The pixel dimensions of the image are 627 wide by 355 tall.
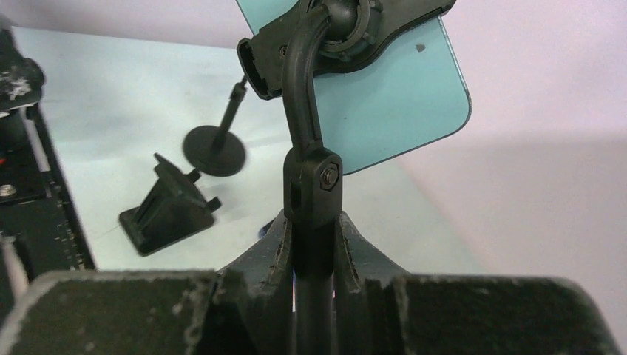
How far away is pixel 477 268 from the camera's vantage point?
2.432ft

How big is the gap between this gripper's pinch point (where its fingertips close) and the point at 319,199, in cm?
3.8

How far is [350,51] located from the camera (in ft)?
0.380

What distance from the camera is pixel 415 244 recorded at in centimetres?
68.7

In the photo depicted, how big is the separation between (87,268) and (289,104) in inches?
15.71

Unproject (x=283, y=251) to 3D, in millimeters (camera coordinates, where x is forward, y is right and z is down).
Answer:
(94, -10, 22)

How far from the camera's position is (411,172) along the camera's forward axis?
0.863 metres

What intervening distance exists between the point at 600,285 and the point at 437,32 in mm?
774

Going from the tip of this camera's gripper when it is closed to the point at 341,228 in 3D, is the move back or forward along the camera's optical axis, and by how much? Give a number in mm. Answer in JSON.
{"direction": "back", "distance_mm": 36}

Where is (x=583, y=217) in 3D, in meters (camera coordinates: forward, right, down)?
(0.623, 0.529, 0.077)

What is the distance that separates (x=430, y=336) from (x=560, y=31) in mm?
774

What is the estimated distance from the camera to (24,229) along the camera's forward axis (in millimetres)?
365

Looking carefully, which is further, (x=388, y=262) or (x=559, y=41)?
(x=559, y=41)

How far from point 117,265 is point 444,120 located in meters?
0.416

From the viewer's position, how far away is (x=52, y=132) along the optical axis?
0.458m

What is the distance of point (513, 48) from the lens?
64.7cm

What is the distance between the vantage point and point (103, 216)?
1.375 feet

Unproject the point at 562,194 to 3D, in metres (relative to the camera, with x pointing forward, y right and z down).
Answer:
(0.639, 0.500, 0.034)

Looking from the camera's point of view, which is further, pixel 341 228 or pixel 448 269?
pixel 448 269

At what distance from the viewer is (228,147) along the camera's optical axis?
0.583m

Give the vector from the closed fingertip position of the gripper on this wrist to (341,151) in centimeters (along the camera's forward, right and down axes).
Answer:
(0.1, 1.3, -3.0)

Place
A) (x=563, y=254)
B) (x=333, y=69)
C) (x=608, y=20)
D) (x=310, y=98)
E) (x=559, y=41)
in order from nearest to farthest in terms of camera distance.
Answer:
(x=310, y=98) < (x=333, y=69) < (x=608, y=20) < (x=559, y=41) < (x=563, y=254)

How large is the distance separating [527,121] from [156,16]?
2.731 ft

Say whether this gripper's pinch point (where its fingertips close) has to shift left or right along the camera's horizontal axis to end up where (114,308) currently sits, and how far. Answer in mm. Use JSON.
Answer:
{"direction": "left", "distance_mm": 20}

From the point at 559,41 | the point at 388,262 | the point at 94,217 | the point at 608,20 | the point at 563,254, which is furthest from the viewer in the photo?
the point at 563,254

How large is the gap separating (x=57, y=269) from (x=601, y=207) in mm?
875

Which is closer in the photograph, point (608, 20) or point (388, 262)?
point (388, 262)
